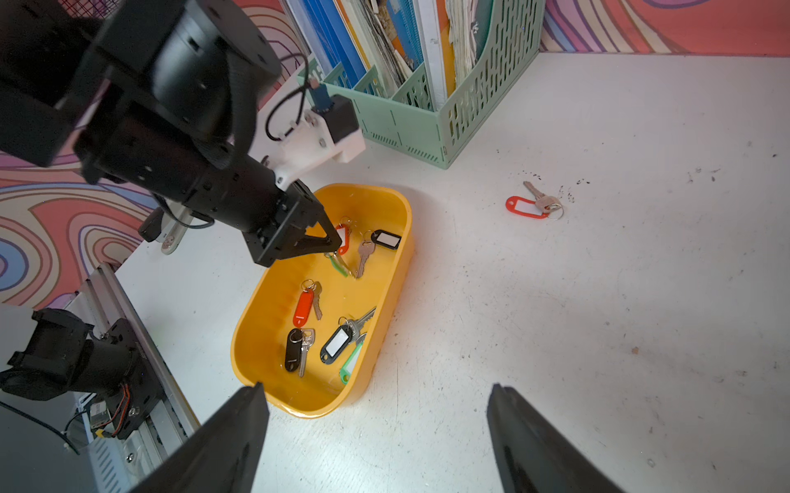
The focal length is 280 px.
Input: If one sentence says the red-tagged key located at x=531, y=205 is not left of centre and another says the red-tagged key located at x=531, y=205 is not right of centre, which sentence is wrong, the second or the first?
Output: The second.
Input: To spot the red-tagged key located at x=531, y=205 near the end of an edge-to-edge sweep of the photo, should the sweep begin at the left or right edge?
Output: Left.
